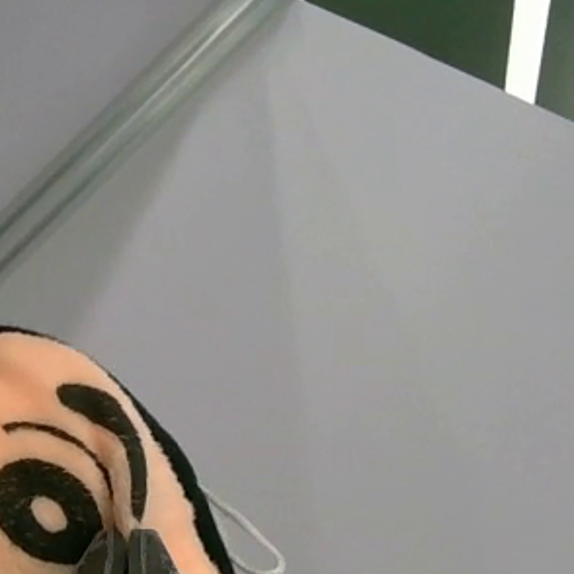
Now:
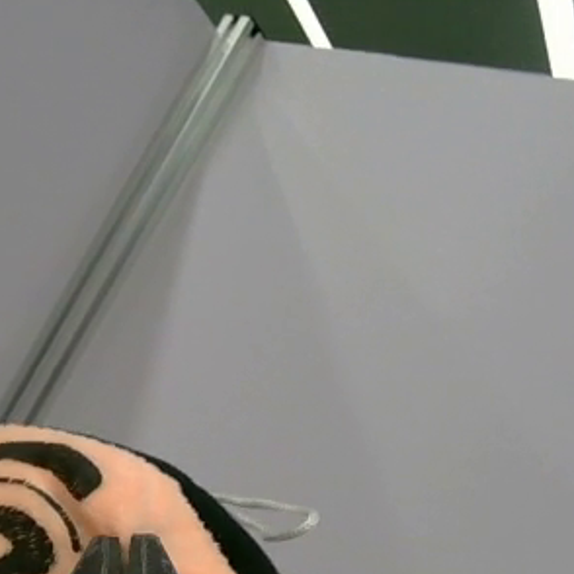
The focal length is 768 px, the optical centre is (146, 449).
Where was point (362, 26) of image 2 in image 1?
hidden
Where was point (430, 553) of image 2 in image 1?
[342, 536]
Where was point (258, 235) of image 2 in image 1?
[242, 186]
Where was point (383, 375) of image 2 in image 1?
[336, 355]
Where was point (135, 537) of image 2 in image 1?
moved
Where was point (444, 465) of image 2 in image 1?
[375, 455]
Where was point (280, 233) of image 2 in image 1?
[264, 190]
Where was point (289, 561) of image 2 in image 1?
hidden
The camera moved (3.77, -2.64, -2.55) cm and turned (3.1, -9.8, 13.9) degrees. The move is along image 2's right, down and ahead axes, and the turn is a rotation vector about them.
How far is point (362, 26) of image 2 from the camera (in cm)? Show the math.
Same point in image 1: hidden, so can't triangulate
Depth by eye ≈ 222.0 cm
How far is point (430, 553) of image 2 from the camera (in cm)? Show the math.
Same point in image 1: (342, 536)
Lens distortion: small
Corrected for the turn = (342, 536) rotated by (-3.1, 9.8, -13.9) degrees = (512, 515)
Disparity in x = 512 − 430 = 82 px
Pixels from centre = 512 − 146 = 366 px
Depth = (focal length × move right − pixels from centre × move ahead) / disparity = (768 × 3.77 − 366 × (-2.55)) / 82 = (2895.36 − (-933.3)) / 82 = 3828.66 / 82 = 46.7 cm
